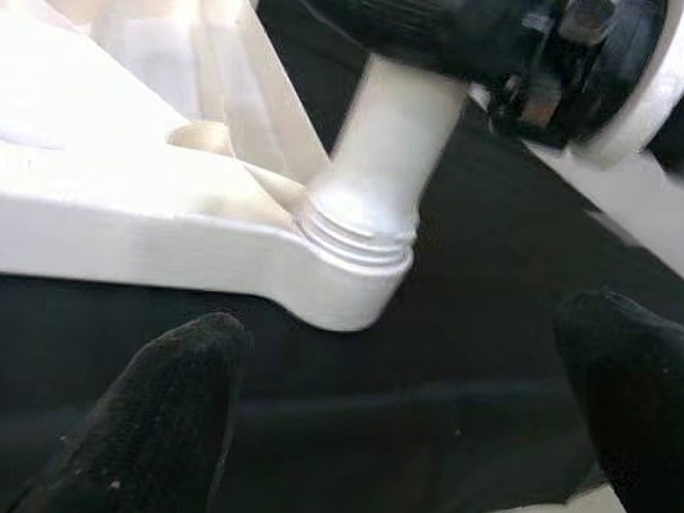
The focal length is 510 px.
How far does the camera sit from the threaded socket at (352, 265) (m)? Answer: 0.215
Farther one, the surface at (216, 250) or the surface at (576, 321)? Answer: surface at (216, 250)
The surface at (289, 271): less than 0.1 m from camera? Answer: No.
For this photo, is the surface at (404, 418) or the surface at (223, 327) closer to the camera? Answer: surface at (223, 327)
